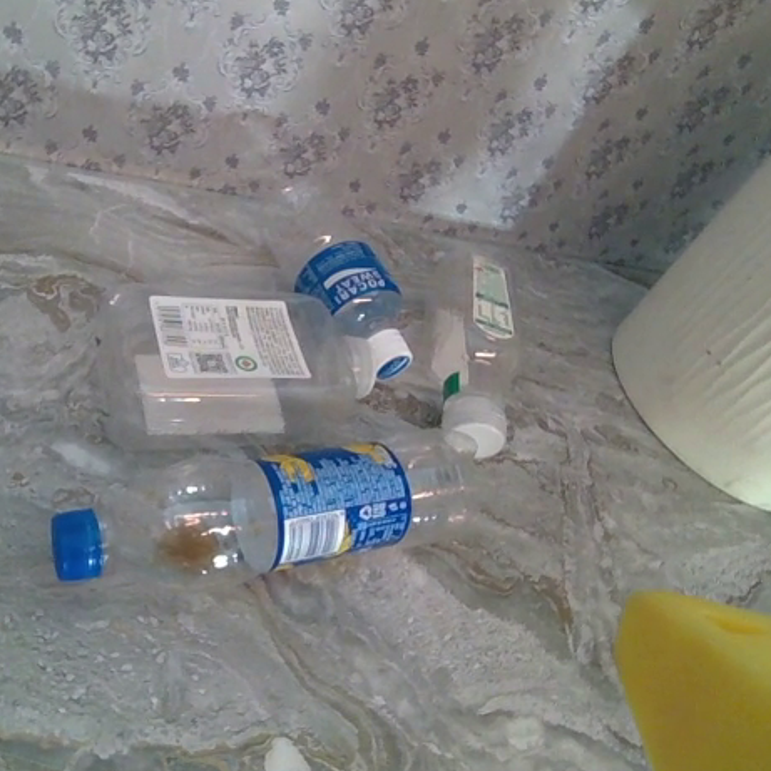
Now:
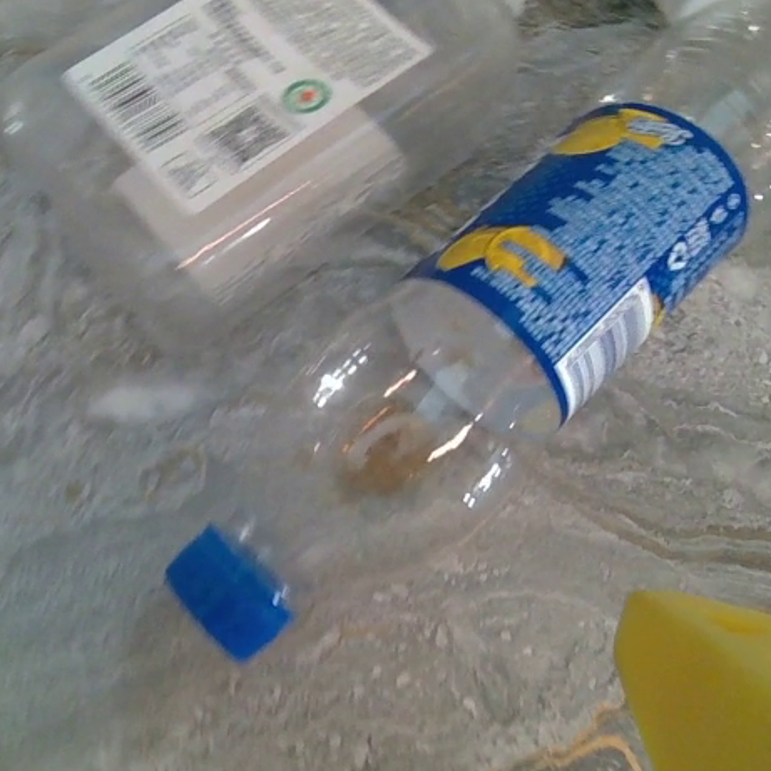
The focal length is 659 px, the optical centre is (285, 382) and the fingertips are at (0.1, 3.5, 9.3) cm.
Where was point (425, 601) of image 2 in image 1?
[164, 635]
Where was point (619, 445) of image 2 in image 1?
[312, 618]
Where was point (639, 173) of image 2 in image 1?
[365, 468]
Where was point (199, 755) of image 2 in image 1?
out of view
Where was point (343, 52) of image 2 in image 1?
[273, 357]
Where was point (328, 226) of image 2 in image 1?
[226, 432]
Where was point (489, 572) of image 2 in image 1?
[206, 640]
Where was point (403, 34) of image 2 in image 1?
[303, 364]
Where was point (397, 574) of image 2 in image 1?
[157, 612]
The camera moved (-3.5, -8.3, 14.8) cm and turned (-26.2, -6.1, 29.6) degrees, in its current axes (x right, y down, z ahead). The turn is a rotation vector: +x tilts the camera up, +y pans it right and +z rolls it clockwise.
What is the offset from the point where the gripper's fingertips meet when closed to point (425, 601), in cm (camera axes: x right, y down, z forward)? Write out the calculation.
Match in image 1: (164, 635)
Lens distortion: small
Corrected for the turn = (164, 635) rotated by (26.2, 6.1, -29.6) degrees = (295, 341)
Shift in y = 341 - 601 = -260 px
Pixels from centre = 341 - 382 = -41 px
Depth = (focal length * move down - pixels from centre * move ahead) / shift = (659 * (-8.3) - (-41) * 14.8) / (-260) = (-5469.7 - (-606.8)) / (-260) = -4862.9 / (-260) = 18.7 cm
Right of the camera = (x - centre x) * depth / focal length = (425 - 285) * 18.7 / 659 = 4.0 cm
Down from the camera = (y - centre y) * depth / focal length = (601 - 382) * 18.7 / 659 = 6.2 cm
Offset = (right, down, depth) - fingertips = (4.0, 6.2, 18.7) - (0.1, 3.5, 9.3) = (3.9, 2.7, 9.4) cm
Is that point where the fingertips would close? no
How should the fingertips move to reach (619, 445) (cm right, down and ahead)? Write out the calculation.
Match in image 1: (312, 618)
Lens distortion: small
Corrected for the turn = (312, 618) rotated by (26.2, 6.1, -29.6) degrees = (413, 260)
Shift in x = 413 - 619 = -206 px
Pixels from centre = 413 - 285 = 128 px
Depth = (focal length * move right - pixels from centre * move ahead) / shift = (659 * (-3.5) - 128 * 14.8) / (-206) = (-2306.5 - 1894.4) / (-206) = -4200.9 / (-206) = 20.4 cm
Right of the camera = (x - centre x) * depth / focal length = (619 - 285) * 20.4 / 659 = 10.3 cm
Down from the camera = (y - centre y) * depth / focal length = (445 - 382) * 20.4 / 659 = 2.0 cm
Offset = (right, down, depth) - fingertips = (10.3, 2.0, 20.4) - (0.1, 3.5, 9.3) = (10.2, -1.5, 11.1) cm
Is that point where the fingertips would close? no
